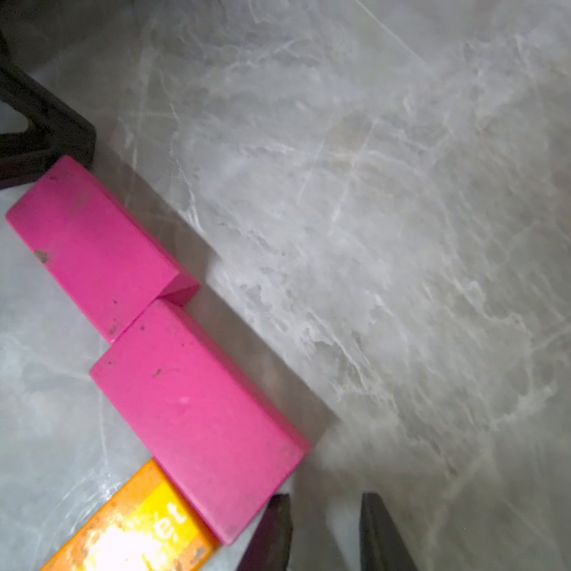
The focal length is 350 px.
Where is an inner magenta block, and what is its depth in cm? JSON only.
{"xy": [200, 418], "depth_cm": 9.4}
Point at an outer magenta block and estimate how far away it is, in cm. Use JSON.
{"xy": [91, 245], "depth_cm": 10.9}
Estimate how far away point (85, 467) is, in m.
0.11
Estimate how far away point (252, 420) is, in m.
0.09
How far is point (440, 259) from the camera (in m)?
0.11
